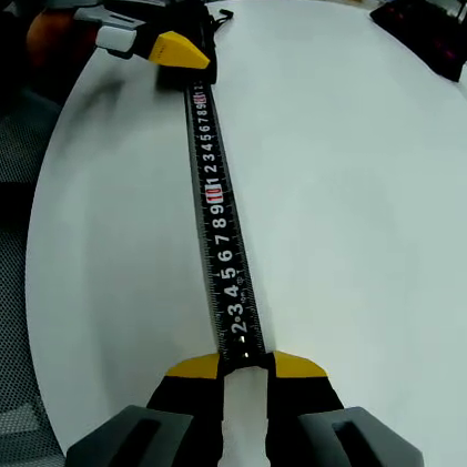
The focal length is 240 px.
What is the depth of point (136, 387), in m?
0.12
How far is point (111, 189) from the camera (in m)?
0.16
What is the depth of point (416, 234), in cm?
14.1
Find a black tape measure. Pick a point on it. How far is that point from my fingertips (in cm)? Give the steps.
Where the fingertips would meet: pixel (254, 344), depth ≈ 12.5 cm
Black tape measure: pixel (233, 304), depth ≈ 11.6 cm
Ahead = object depth − fingertip depth = 11.6 − 12.5 = -0.9 cm
Right of the fingertips ≈ -1.1 cm
Down from the fingertips ≈ -2.8 cm
Distance = √(ahead² + right² + down²) = √((-0.9)² + (-1.1)² + (-2.8)²) = 3.1 cm
